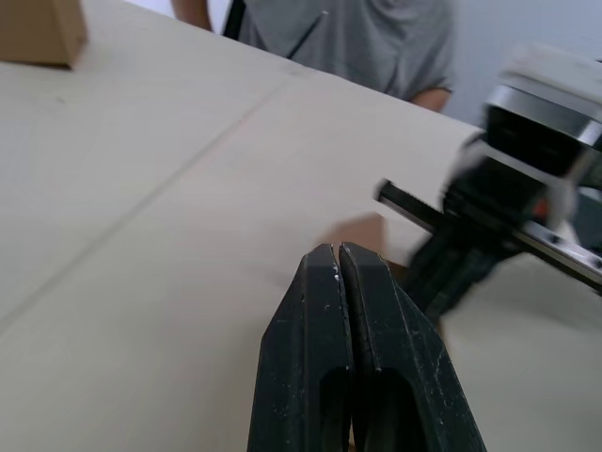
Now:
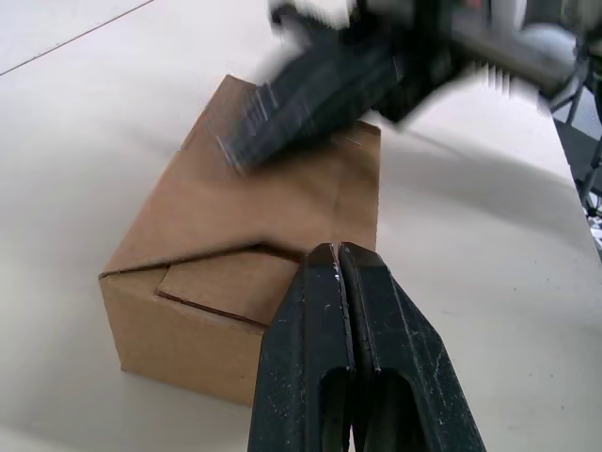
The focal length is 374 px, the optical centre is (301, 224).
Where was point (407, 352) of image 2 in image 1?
on the gripper
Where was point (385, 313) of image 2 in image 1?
on the gripper
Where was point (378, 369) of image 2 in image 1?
on the gripper
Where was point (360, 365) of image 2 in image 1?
on the gripper
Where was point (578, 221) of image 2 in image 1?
out of view
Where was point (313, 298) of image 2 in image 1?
on the gripper
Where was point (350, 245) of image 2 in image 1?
on the gripper
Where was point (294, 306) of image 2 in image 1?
on the gripper
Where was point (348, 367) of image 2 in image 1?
on the gripper
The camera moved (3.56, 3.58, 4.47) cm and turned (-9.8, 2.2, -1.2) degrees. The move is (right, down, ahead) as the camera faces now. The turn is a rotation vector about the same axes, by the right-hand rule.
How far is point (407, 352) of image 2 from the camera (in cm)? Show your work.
Match in image 1: it moves with the camera, so can't triangulate
Estimated depth: about 5.9 cm
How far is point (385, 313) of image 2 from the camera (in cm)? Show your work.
Match in image 1: it moves with the camera, so can't triangulate
Estimated depth: about 6.5 cm
